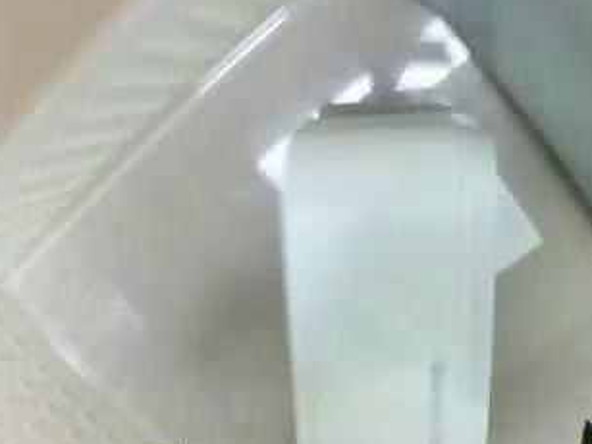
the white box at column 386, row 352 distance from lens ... 0.162 m
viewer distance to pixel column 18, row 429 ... 0.207 m
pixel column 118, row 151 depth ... 0.227 m
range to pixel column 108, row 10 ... 0.217 m
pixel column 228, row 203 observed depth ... 0.229 m
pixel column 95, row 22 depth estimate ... 0.218 m
